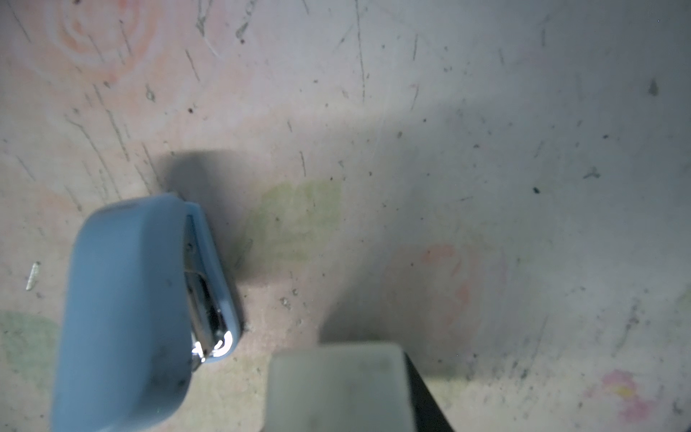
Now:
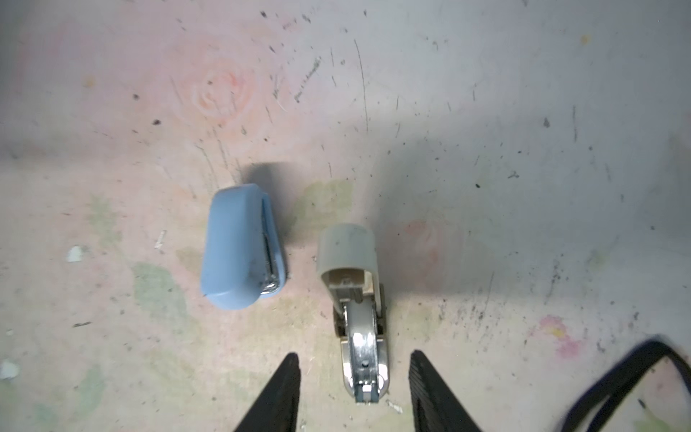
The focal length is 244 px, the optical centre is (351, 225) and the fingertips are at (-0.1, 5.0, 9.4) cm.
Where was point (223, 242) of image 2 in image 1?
[97, 319]
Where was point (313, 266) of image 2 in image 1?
[282, 315]
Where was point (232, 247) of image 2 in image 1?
[115, 330]
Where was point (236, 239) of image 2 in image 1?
[124, 313]
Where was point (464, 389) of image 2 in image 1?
out of view
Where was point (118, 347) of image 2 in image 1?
out of view
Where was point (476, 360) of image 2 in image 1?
[513, 428]
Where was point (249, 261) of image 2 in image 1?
[152, 355]
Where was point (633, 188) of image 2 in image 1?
out of view
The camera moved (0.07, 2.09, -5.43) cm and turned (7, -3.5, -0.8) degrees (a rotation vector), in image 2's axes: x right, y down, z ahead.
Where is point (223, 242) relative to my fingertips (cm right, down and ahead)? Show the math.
Match in image 1: (97, 319)
Lens distortion: small
Without the rotation = (97, 319) rotated by (-7, 3.5, 0.8) degrees = (112, 345)
Disparity in x = 112 - 223 = -111 px
Pixels from centre = 112 - 351 = -239 px
Depth = (focal length * move right - pixels from centre * move ahead) / disparity = (244 * 0.07 - (-239) * (-5.43)) / (-111) = (17.08 - 1297.77) / (-111) = -1280.69 / (-111) = 11.5 cm
Right of the camera = (x - centre x) * depth / focal length = (223 - 351) * 11.5 / 244 = -6.0 cm
Down from the camera = (y - centre y) * depth / focal length = (242 - 225) * 11.5 / 244 = 0.8 cm
From the fingertips = (right, down, depth) - fingertips = (-6.0, 0.8, 11.5) - (-0.1, 5.0, 9.4) = (-5.9, -4.2, 2.1) cm
If I closed now, would that point be between the fingertips? no
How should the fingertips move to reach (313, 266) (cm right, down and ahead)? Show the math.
Match in image 1: (282, 315)
Lens distortion: small
Without the rotation = (282, 315) rotated by (-7, 3.5, 0.8) degrees = (293, 348)
Disparity in y = 348 - 266 = 82 px
Pixels from centre = 348 - 225 = 123 px
Depth = (focal length * move down - pixels from centre * move ahead) / disparity = (244 * 2.09 - 123 * (-5.43)) / 82 = (509.96 - (-667.89)) / 82 = 1177.85 / 82 = 14.4 cm
Right of the camera = (x - centre x) * depth / focal length = (313 - 351) * 14.4 / 244 = -2.2 cm
Down from the camera = (y - centre y) * depth / focal length = (266 - 225) * 14.4 / 244 = 2.4 cm
From the fingertips = (right, down, depth) - fingertips = (-2.2, 2.4, 14.4) - (-0.1, 5.0, 9.4) = (-2.1, -2.6, 5.0) cm
If I closed now, would that point be between the fingertips? no
